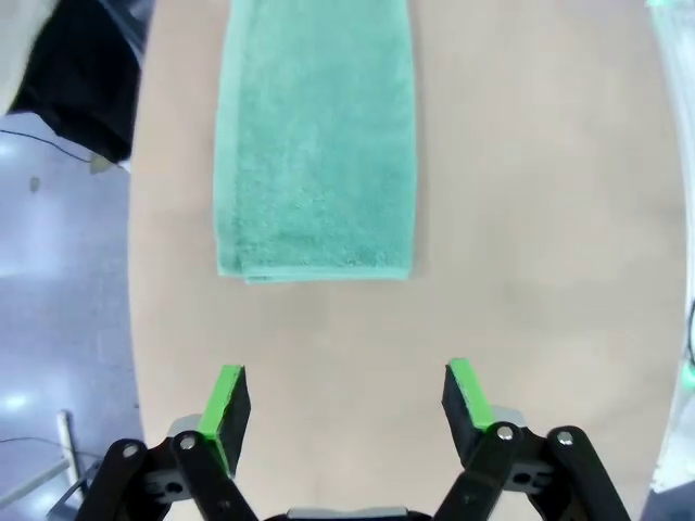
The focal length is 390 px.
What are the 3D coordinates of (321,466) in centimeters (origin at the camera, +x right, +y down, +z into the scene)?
(-2.4, 19.6, 35.7)

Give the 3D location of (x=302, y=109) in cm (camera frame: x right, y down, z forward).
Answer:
(-4.0, -14.5, 34.0)

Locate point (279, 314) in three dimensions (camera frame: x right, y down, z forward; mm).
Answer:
(-61, 42, 355)

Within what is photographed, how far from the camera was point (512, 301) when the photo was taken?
33.2 cm

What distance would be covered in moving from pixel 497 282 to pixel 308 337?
176 mm

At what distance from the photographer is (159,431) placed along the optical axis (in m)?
0.376

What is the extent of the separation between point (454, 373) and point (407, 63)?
30.4 centimetres

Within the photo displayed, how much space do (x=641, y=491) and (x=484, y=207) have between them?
0.393 m

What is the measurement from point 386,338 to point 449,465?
0.145m

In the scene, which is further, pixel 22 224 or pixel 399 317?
pixel 22 224

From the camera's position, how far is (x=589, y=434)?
326mm

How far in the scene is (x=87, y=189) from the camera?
136.1cm

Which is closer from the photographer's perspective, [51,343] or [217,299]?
[217,299]

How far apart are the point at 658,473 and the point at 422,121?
485 millimetres

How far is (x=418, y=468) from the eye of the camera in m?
0.347

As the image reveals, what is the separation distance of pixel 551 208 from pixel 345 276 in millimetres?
197

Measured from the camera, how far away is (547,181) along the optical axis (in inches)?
12.73

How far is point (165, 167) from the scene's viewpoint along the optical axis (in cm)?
36.4

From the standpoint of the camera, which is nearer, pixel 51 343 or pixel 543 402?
pixel 543 402

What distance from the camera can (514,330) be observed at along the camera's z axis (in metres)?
0.332

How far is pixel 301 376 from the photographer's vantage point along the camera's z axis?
355mm
